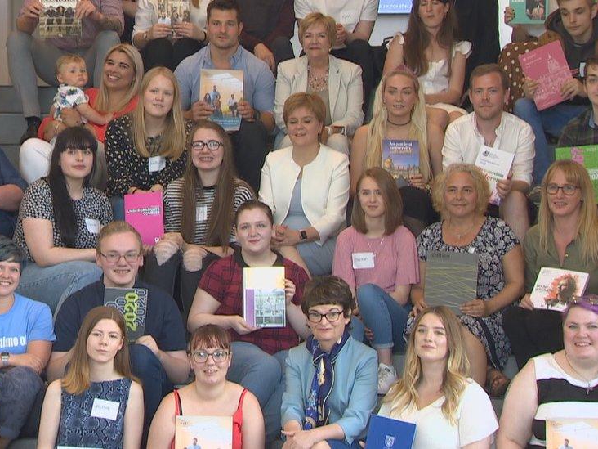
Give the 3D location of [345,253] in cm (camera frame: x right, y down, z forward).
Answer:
(22, 14, 552)

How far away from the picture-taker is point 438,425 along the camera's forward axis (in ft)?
14.2

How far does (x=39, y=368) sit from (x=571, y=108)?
3.33 m

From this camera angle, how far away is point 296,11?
25.1ft

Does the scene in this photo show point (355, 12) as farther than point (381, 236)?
Yes

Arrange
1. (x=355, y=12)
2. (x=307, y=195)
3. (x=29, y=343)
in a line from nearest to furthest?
(x=29, y=343), (x=307, y=195), (x=355, y=12)

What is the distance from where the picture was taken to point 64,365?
4.84 meters

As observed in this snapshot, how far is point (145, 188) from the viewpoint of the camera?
6.11 meters

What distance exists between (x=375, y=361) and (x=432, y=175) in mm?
1923

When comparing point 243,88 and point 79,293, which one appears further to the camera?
point 243,88

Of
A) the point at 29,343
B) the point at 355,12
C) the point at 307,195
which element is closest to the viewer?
the point at 29,343

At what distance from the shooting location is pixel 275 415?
4.89 metres

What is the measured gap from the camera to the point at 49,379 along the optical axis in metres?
4.92

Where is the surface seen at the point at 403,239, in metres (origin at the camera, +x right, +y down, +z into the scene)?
(0.49, 0.07, 5.53)

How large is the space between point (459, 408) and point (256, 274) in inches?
44.9

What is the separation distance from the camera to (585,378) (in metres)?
4.37

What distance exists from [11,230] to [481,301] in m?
2.38

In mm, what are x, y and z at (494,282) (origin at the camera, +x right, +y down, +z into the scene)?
(886, 263, 5411)

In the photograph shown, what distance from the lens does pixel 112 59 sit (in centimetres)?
656

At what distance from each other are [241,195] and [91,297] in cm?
117

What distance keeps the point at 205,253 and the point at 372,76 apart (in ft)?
7.55

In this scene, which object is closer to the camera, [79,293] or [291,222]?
[79,293]

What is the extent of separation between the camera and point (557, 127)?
661 cm
